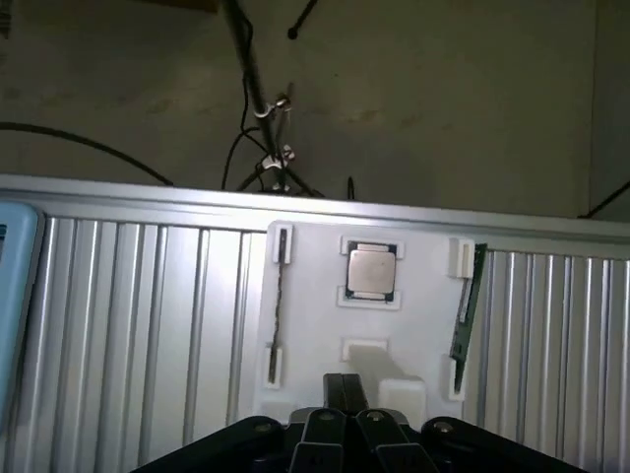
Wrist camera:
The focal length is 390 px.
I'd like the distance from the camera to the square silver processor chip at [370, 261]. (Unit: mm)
352 millimeters

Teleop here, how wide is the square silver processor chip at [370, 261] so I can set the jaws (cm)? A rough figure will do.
4 centimeters

